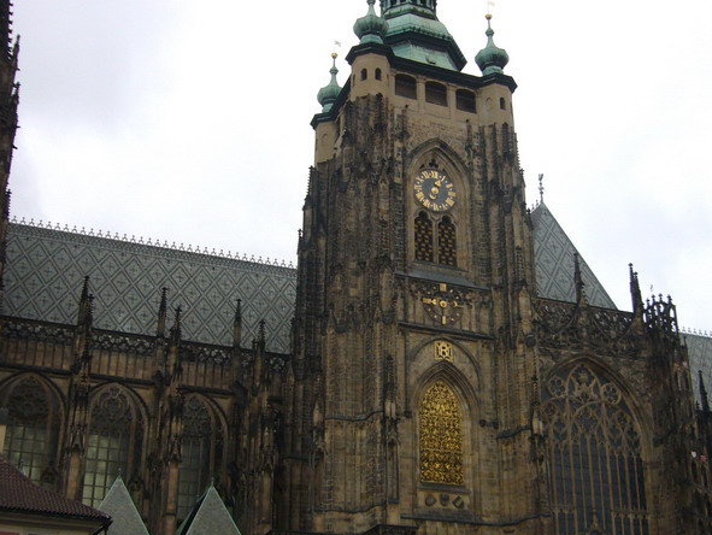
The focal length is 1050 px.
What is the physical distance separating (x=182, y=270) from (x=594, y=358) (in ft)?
75.8

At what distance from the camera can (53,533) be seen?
99.4 ft

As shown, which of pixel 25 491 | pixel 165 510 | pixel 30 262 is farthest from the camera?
pixel 30 262

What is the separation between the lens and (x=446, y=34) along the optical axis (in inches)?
2095

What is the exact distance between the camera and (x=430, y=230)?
1854 inches

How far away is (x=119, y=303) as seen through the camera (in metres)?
53.1

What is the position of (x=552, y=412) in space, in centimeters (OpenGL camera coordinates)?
(842, -622, -4434)

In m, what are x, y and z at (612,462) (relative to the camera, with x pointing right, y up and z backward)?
(11.20, -8.48, -44.92)

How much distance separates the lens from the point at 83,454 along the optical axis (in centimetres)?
4164

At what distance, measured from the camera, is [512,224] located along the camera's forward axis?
154ft

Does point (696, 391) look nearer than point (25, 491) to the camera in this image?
No

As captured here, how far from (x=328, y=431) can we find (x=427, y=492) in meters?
4.70

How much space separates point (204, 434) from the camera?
47.7 meters

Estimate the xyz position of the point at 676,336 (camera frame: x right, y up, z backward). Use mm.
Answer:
(14455, -3115, -46606)

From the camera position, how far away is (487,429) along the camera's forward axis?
1708 inches

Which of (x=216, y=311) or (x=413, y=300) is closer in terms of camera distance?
(x=413, y=300)

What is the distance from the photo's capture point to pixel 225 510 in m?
42.5

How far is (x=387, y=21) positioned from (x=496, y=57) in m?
6.35

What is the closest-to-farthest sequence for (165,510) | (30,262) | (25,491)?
1. (25,491)
2. (165,510)
3. (30,262)

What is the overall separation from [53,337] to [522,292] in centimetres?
2076

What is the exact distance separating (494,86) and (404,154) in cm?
651

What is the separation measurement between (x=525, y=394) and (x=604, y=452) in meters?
5.12

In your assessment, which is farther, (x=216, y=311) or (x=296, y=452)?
(x=216, y=311)
